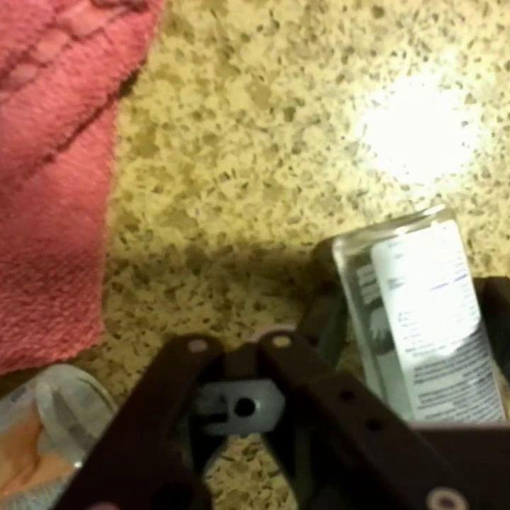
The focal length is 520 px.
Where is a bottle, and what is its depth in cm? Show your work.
Pixel: (422, 342)
Endpoints: (356, 342), (479, 310)
Apparent size = √((479 − 356)² + (342 − 310)²) = 127 px
Real size ≈ 3.5 cm
Depth = focal length × real size ÷ apparent size = 520 × 3.5 ÷ 127 = 14.3 cm
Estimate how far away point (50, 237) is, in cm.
13.6
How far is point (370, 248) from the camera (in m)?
0.136
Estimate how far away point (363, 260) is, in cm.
13.6
